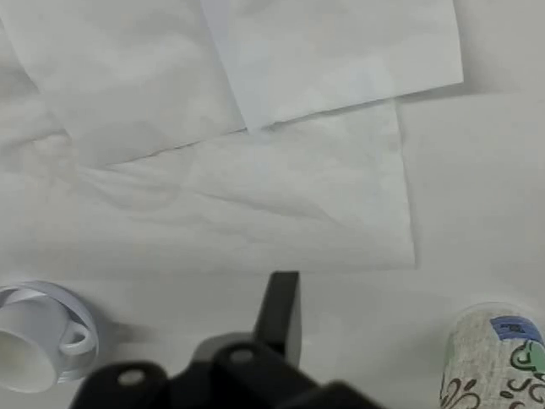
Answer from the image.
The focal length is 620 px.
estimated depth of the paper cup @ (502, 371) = 32.5 cm.
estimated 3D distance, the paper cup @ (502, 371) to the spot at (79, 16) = 29.5 cm.
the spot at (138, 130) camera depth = 37.2 cm.
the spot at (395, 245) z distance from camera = 37.4 cm.
